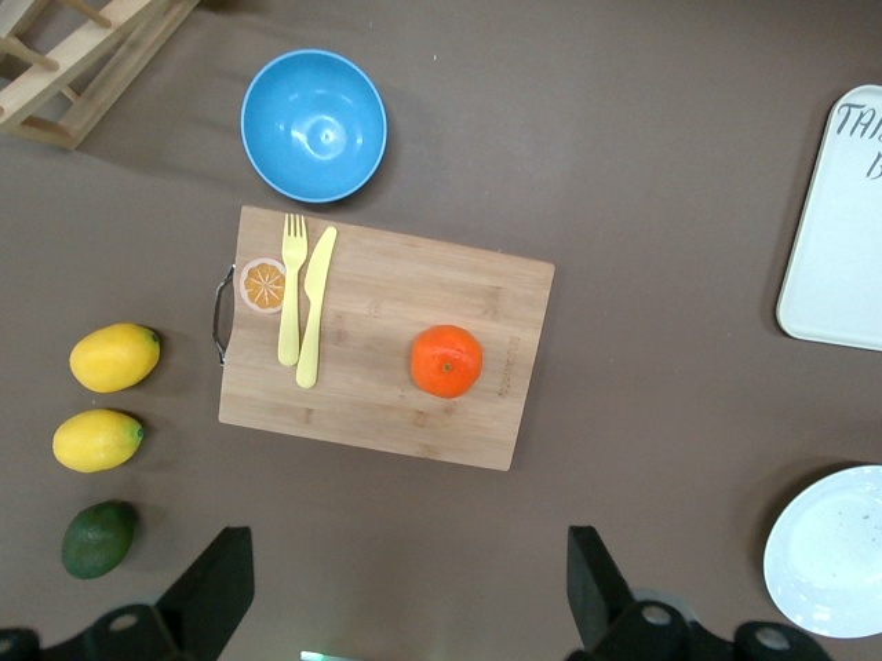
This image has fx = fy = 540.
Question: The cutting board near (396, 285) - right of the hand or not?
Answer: no

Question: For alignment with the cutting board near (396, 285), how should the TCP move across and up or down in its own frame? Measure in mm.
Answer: left: 43, then up: 80

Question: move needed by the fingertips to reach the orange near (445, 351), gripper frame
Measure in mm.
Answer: right: 10, then up: 15, then forward: 363

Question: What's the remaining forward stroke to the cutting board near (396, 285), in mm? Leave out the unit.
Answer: 411

